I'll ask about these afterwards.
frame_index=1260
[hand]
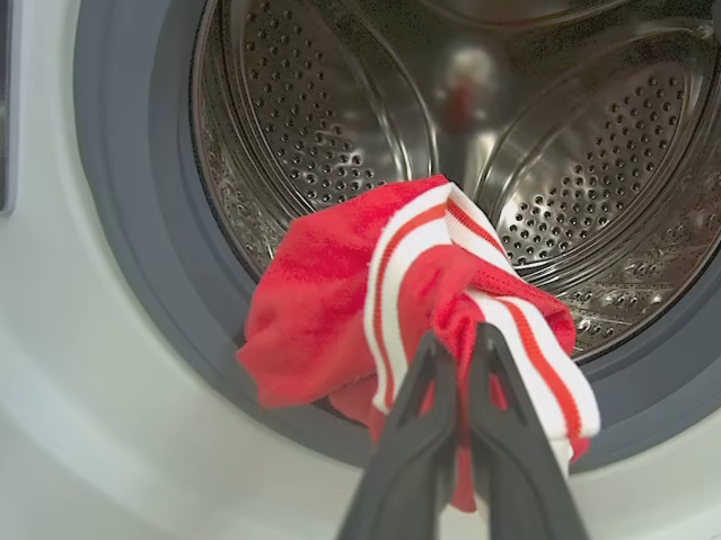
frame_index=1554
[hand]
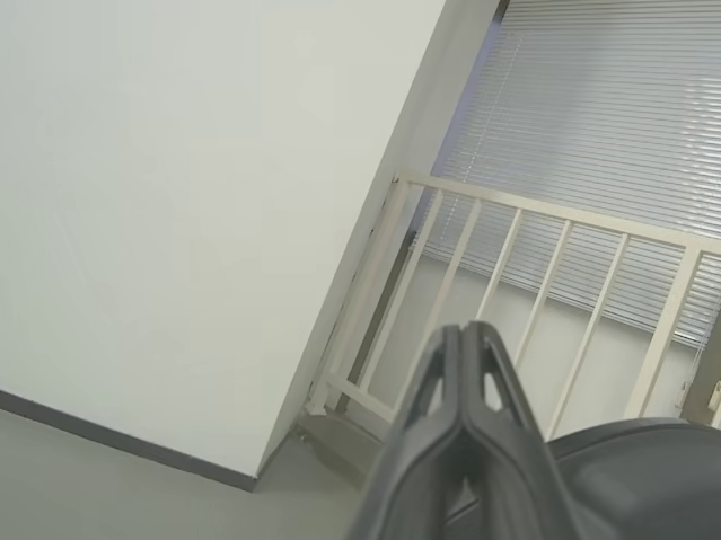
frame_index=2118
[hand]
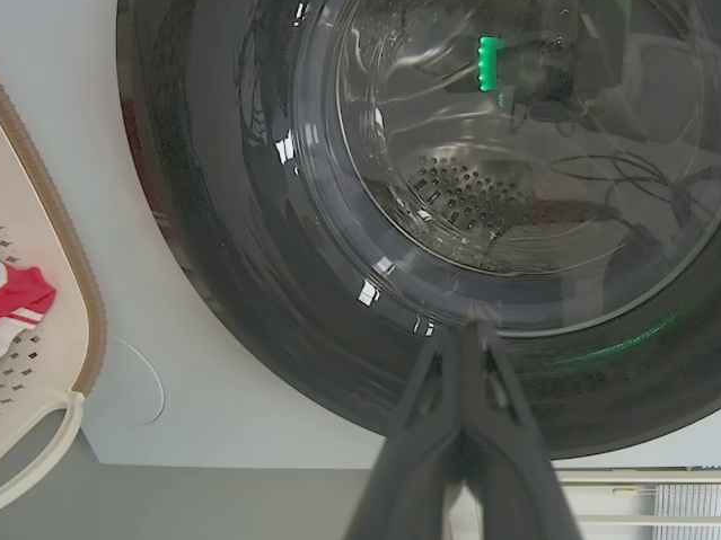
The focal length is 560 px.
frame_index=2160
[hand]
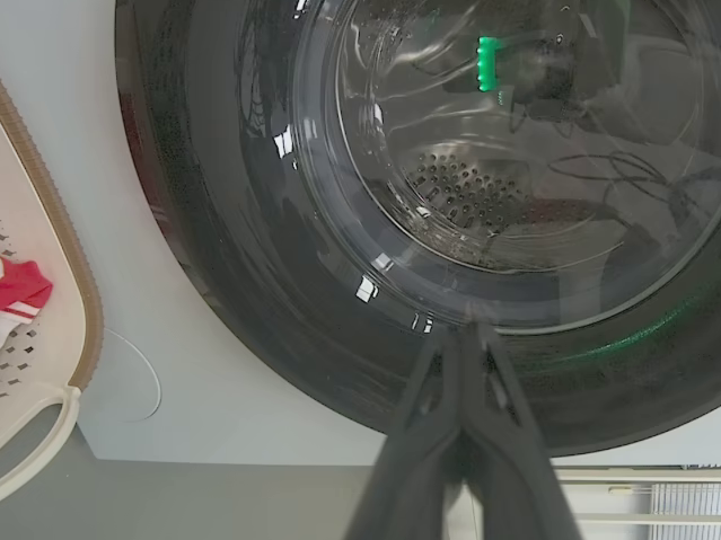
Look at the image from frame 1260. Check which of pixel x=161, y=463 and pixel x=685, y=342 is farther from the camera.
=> pixel x=161, y=463
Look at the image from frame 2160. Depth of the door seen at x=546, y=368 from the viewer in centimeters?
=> 35.9
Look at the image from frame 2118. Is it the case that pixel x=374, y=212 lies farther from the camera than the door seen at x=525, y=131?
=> yes
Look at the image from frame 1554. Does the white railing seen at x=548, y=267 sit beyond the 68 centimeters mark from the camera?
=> yes
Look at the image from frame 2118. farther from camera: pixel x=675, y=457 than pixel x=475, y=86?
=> yes
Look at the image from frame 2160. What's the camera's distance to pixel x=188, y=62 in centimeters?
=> 31.5
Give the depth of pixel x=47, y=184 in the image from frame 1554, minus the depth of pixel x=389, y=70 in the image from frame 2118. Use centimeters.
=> 91.8
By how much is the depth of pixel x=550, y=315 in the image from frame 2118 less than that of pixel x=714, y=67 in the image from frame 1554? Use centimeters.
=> 75.5
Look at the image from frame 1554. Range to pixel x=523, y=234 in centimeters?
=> 133.4
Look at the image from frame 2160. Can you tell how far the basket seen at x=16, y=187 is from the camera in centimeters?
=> 39.9
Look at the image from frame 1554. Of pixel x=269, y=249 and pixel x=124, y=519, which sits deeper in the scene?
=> pixel x=269, y=249
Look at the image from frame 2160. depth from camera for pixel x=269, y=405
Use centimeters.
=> 47.9
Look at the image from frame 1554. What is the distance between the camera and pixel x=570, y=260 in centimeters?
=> 122.7
